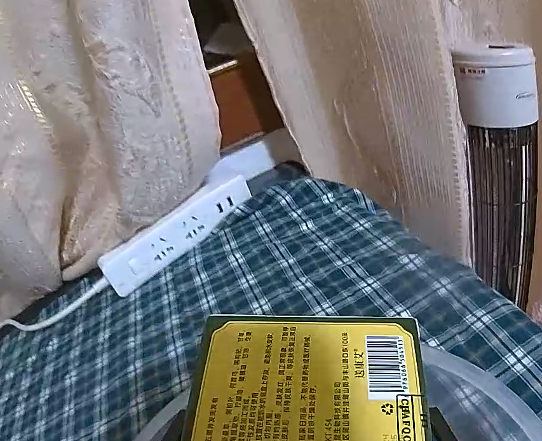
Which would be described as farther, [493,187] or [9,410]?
[493,187]

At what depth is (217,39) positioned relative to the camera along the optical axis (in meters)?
0.49

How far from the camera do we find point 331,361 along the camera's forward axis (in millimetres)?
99

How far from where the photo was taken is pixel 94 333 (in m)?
0.36

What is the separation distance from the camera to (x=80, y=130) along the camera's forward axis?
435mm

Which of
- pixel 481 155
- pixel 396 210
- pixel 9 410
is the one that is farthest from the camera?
pixel 396 210

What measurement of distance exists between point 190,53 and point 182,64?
0.66 inches

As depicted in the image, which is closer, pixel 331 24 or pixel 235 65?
pixel 331 24

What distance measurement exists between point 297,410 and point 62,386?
315 millimetres

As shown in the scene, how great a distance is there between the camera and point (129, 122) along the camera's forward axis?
0.34 m

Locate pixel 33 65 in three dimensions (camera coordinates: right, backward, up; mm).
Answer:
(-279, -378, 200)

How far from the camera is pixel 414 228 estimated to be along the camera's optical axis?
0.51m

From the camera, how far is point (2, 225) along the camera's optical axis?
37.1cm

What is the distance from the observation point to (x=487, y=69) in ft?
1.28

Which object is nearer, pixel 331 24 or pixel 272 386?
pixel 272 386

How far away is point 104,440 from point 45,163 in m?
0.32

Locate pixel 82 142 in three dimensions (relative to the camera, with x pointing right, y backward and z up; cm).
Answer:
(-23.2, -44.2, 10.7)

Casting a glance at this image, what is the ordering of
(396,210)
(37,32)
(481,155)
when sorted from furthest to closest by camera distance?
(396,210), (481,155), (37,32)

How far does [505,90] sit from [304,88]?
24.8 cm

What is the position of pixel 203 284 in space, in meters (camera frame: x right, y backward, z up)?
(-0.063, -0.358, -0.058)

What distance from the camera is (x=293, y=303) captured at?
0.946 feet

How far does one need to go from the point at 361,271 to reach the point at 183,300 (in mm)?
163

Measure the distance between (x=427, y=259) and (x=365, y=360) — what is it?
0.656 feet
